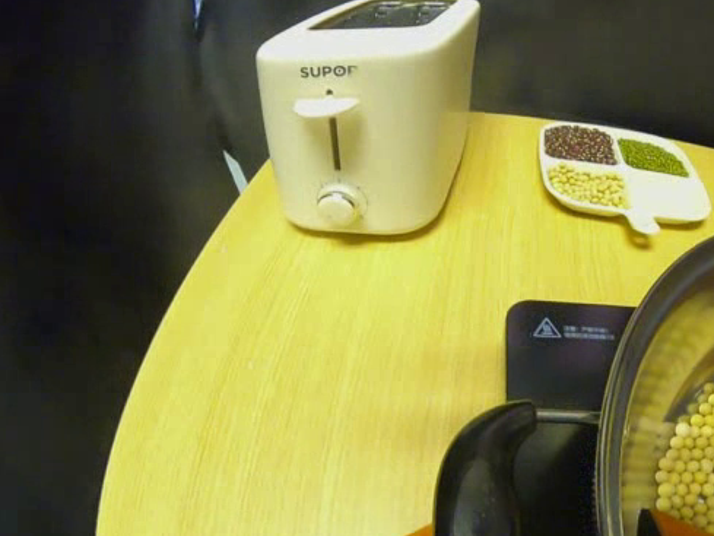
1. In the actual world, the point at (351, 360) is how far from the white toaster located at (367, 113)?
15.7 cm
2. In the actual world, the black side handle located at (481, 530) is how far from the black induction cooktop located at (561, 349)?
13.5 cm
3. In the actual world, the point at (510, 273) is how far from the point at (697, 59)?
34.3 cm
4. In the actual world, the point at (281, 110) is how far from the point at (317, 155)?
4.1 cm
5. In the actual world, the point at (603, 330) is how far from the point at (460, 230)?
15.2 cm
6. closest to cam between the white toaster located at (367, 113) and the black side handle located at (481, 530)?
The black side handle
